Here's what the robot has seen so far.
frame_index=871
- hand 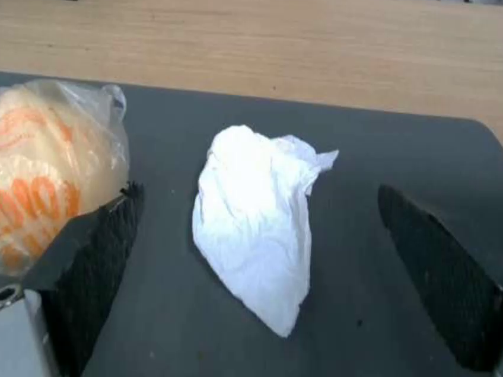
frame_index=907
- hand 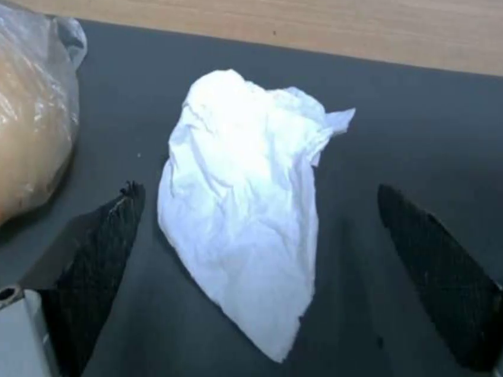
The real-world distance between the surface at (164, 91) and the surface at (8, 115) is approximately 8.6 cm.
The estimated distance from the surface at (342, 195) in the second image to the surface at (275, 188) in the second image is 4.5 cm.
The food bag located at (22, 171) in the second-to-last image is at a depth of 12.1 cm.
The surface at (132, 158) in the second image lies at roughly 14.7 cm from the camera.
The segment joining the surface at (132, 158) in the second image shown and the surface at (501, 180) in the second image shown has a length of 20.6 cm.
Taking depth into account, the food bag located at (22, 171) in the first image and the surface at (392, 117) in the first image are 26.8 cm apart.
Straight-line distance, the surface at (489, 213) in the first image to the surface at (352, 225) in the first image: 10.2 cm.
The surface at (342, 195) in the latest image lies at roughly 15.0 cm from the camera.
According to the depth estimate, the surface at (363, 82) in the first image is 29.4 cm from the camera.
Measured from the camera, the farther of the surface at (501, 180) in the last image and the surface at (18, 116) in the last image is the surface at (501, 180) in the last image.
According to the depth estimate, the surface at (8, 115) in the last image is 10.3 cm from the camera.
